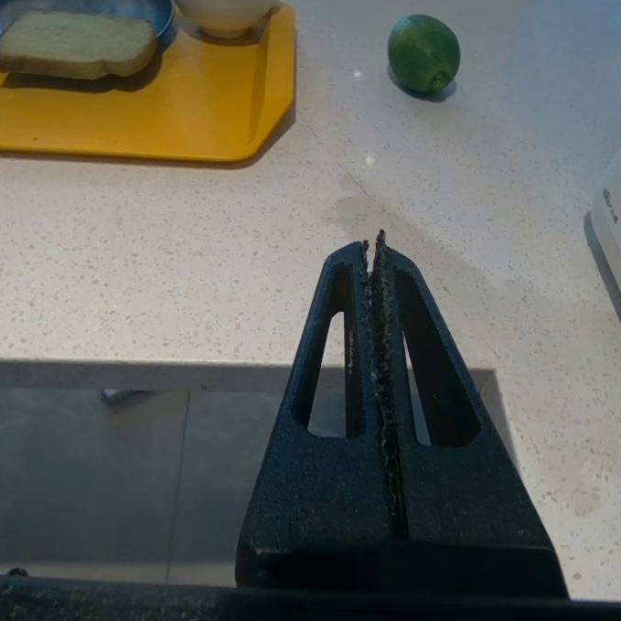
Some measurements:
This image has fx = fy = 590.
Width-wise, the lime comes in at 7cm.
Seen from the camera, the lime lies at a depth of 55cm.
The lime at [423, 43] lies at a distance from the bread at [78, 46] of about 32cm.
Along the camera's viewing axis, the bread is 53cm out.
